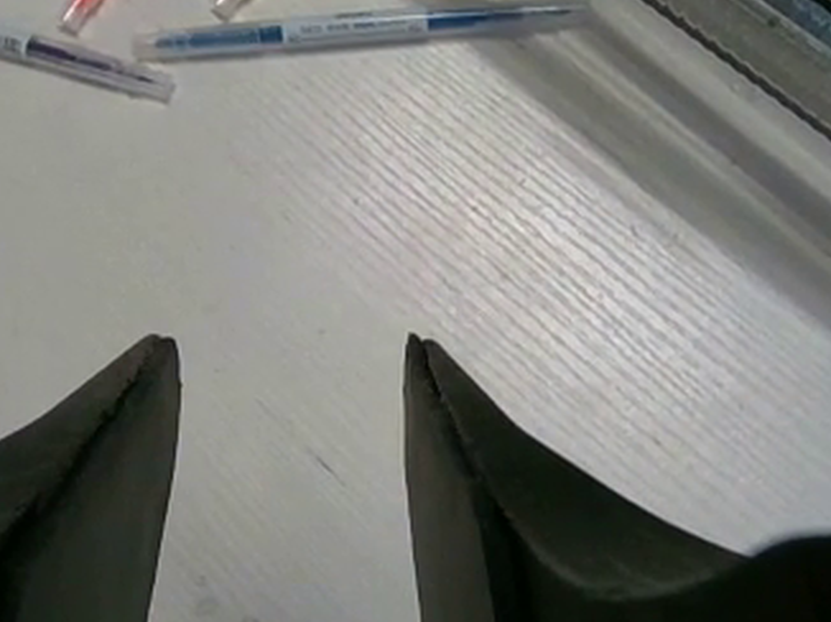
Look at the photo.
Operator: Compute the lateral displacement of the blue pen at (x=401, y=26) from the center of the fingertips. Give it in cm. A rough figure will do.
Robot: 3 cm to the right
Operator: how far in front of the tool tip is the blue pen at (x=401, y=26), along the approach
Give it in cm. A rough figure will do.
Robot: 18 cm
